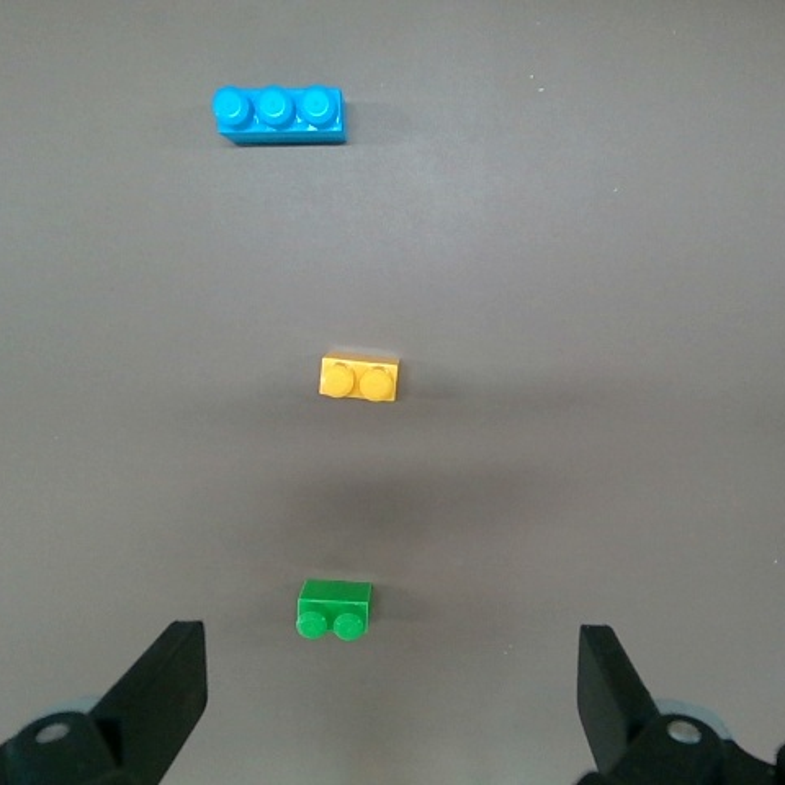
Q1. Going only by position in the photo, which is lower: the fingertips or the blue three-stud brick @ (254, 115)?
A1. the fingertips

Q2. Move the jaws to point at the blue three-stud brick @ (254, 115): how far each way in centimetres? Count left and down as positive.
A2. (12.6, -24.8)

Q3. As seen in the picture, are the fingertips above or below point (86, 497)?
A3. below

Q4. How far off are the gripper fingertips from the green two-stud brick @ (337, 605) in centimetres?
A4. 42.3

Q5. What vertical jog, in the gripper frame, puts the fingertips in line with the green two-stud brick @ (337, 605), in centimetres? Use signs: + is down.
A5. 15.6

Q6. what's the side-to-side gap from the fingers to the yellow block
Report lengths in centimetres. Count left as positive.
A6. 5.0

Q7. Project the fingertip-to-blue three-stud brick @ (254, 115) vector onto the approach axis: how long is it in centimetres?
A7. 33.2

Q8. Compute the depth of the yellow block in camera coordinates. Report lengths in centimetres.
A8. 51.9

